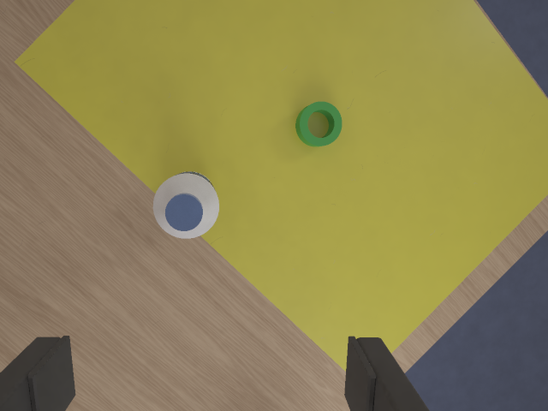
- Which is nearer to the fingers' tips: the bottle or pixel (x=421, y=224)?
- the bottle
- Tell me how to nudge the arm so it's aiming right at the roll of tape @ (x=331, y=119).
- right: 11.3 centimetres, then up: 8.5 centimetres
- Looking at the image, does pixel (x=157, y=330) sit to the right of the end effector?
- nope
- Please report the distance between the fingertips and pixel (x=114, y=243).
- 34.3 centimetres
